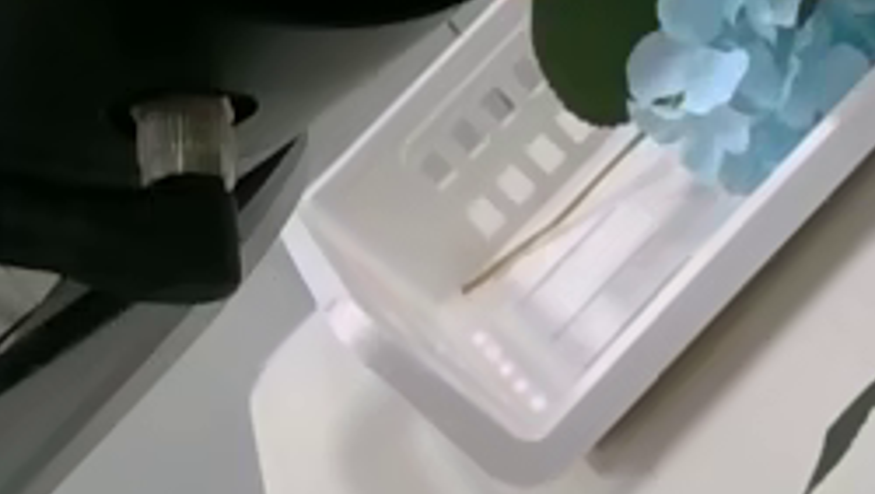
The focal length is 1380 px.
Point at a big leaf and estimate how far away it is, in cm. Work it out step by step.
Pixel: (582, 22)
Edge pixels: (533, 38), (642, 38)
Size in pixels = 642 - 533 = 109 px
Actual size ≈ 5.0 cm
Distance from the camera = focal length * actual size / size in pixels = 1380 * 5.0 / 109 = 63.3 cm
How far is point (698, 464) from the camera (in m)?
0.535
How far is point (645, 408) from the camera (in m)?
0.591
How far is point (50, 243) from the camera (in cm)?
13.2
